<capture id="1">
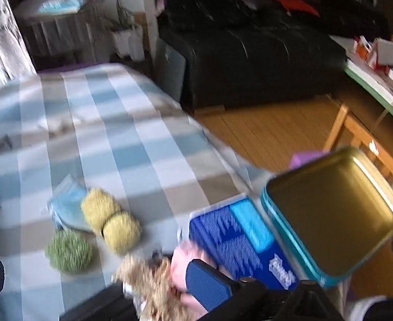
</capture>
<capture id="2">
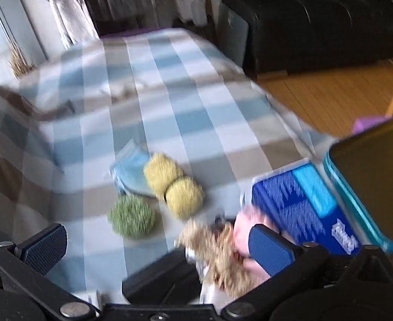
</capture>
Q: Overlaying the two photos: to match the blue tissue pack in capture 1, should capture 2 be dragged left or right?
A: Left
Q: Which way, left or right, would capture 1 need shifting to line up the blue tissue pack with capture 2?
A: Right
